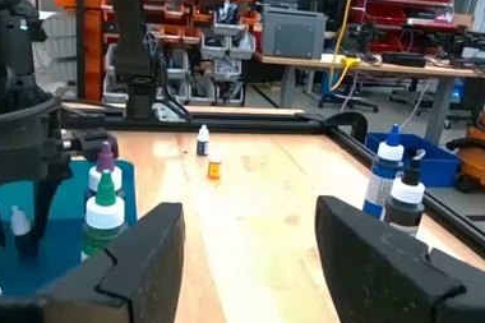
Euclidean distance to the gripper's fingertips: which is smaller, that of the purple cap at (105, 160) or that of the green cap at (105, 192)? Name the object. The green cap.
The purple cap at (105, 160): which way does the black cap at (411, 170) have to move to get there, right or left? Left.
